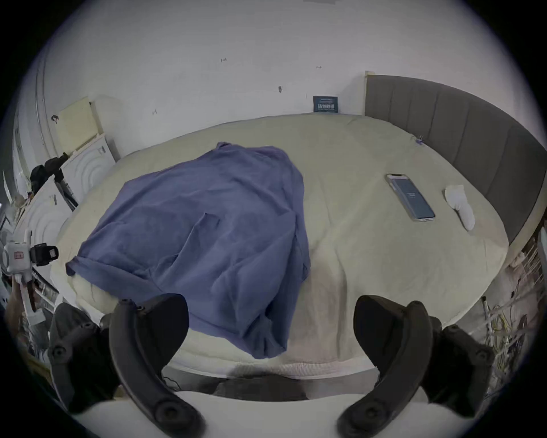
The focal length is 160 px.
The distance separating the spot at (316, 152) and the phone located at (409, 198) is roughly 0.27 m.
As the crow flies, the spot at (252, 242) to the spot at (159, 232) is 0.20 m.
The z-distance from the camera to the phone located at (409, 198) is 0.26 m.
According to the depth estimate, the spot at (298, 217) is 0.25 m from the camera.
